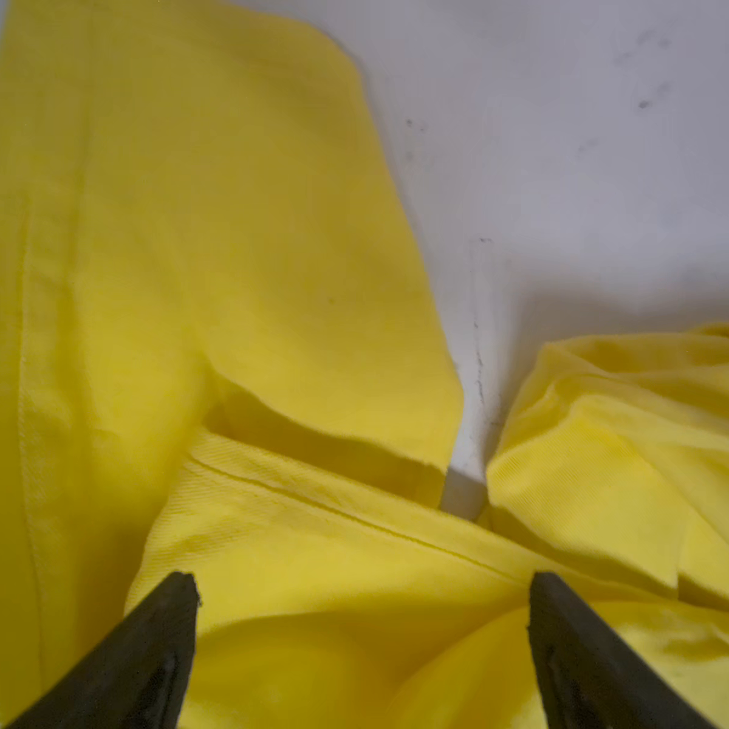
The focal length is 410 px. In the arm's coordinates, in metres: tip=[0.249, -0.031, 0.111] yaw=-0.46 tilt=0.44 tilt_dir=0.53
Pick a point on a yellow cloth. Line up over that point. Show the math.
Yellow cloth: pixel (205, 398)
Spot straight below the gripper: (313, 476)
Error right in the picture: about -0.043 m
Error up in the picture: about 0.029 m
Picture right, in the arm's axes = (cos(yaw), sin(yaw)) = (cos(-0.46), sin(-0.46)) = (0.896, -0.444)
Picture up, in the arm's axes = (-sin(yaw), cos(yaw)) = (0.444, 0.896)
Move = error right * picture right + error up * picture up = -0.043 * (0.896, -0.444) + 0.029 * (0.444, 0.896) = (-0.026, 0.045) m
New position = tip + move = (0.249, -0.031) + (-0.026, 0.045) = (0.223, 0.014) m
Distance to move = sqrt((-0.026)^2 + 0.045^2) = 0.052 m
Lined up to begin with (within 0.02 m)? 0.052 >= 0.02, so no
